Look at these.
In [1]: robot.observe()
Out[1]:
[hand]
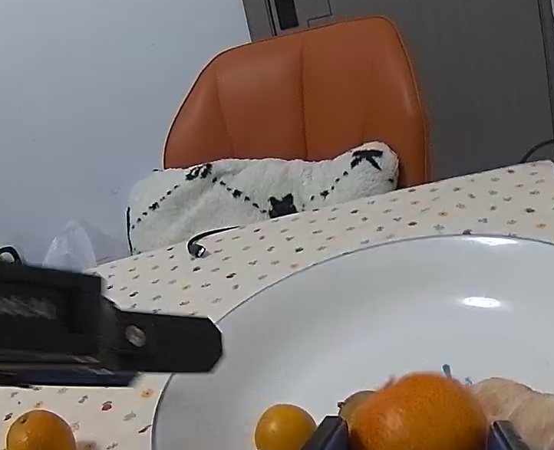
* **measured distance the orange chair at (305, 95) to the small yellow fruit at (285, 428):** 84.3 centimeters.
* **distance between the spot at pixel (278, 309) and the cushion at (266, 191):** 59.5 centimeters.
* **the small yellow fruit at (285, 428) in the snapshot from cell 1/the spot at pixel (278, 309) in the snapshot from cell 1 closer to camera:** The small yellow fruit at (285, 428) in the snapshot from cell 1.
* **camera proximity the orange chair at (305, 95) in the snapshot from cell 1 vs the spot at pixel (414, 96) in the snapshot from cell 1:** The spot at pixel (414, 96) in the snapshot from cell 1.
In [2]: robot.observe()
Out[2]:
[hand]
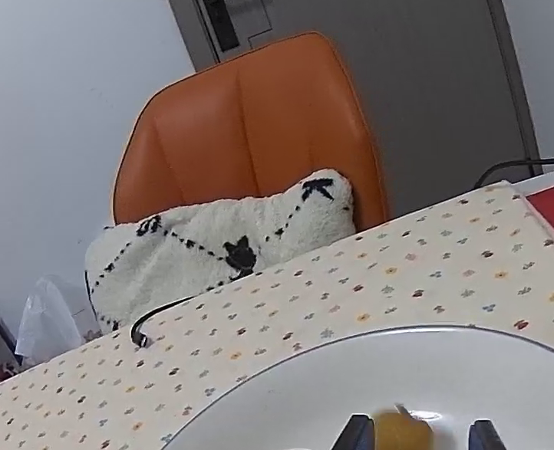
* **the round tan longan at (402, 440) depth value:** 21.8 centimeters.
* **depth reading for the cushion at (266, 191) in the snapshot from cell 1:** 88.4 centimeters.
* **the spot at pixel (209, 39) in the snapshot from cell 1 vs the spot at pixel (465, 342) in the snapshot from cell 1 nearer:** The spot at pixel (465, 342) in the snapshot from cell 1.
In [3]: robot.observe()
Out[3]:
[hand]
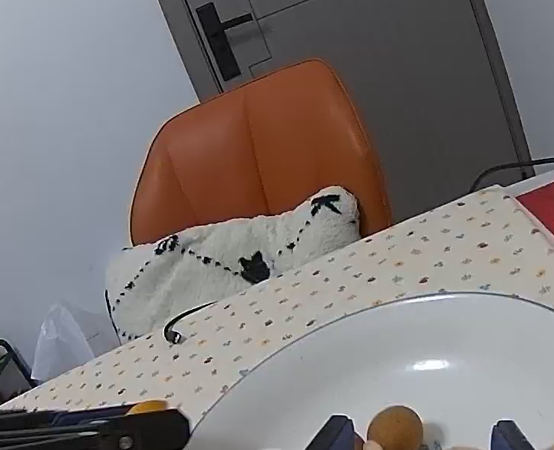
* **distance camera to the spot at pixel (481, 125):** 173.3 centimeters.
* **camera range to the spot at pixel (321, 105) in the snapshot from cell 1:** 94.9 centimeters.
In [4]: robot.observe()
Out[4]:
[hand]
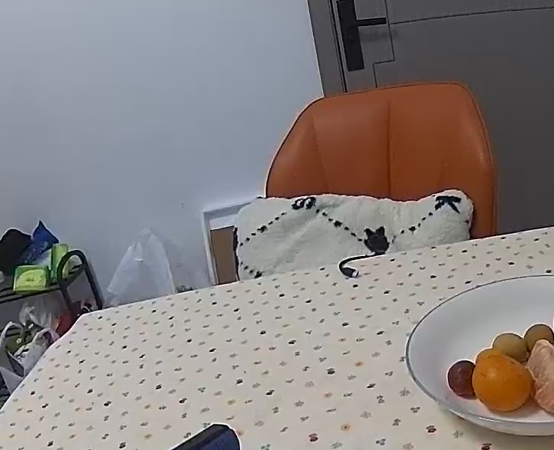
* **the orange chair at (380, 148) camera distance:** 116.5 centimeters.
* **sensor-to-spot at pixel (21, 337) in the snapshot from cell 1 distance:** 11.7 centimeters.
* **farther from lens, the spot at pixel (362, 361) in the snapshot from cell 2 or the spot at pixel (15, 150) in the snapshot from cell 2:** The spot at pixel (15, 150) in the snapshot from cell 2.
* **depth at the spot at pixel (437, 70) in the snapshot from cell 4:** 180.3 centimeters.
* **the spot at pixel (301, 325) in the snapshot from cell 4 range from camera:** 60.3 centimeters.
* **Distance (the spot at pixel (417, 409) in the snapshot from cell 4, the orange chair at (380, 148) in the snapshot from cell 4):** 81.3 centimeters.
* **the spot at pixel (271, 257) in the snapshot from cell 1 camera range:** 45.2 centimeters.
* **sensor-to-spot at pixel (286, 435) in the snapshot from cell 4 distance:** 43.0 centimeters.
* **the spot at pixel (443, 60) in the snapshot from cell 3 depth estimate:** 167.4 centimeters.
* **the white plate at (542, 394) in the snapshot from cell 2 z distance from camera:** 19.2 centimeters.
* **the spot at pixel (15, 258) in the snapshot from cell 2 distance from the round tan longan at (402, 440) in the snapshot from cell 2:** 187.3 centimeters.
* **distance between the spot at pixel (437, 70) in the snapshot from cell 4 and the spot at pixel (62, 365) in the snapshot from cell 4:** 154.4 centimeters.
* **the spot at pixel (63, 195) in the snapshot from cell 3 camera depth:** 179.2 centimeters.
